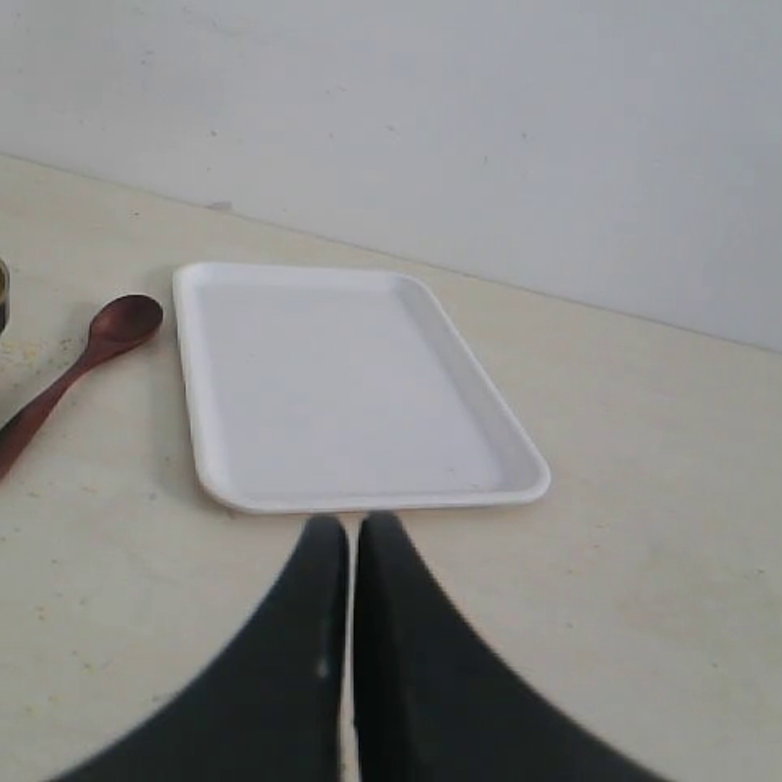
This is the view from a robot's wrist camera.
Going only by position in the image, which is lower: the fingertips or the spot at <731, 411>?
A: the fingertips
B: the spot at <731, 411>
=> A
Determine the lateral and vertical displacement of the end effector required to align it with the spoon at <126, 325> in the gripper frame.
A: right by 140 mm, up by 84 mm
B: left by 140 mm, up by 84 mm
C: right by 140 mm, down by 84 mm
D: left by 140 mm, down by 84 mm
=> D
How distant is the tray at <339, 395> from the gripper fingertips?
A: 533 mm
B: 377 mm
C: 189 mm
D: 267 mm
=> B
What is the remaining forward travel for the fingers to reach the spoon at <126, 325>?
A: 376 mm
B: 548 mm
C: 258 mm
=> A
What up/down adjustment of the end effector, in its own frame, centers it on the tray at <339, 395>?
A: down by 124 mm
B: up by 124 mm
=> A
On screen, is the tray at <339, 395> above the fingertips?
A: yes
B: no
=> A
